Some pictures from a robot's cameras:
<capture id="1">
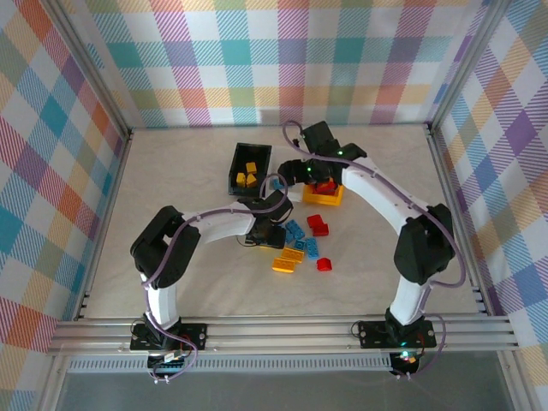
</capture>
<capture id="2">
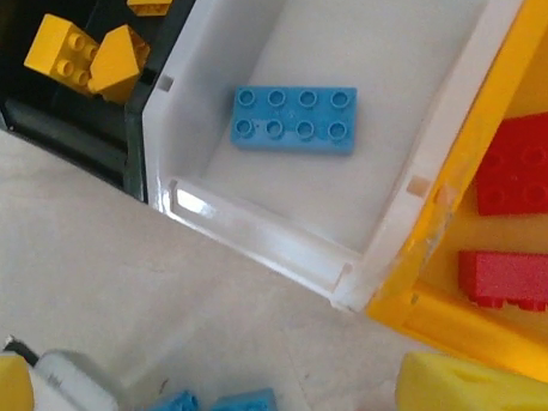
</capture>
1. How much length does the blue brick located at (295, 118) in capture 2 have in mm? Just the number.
64
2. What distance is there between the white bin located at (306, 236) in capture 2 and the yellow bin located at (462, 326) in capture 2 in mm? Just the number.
74
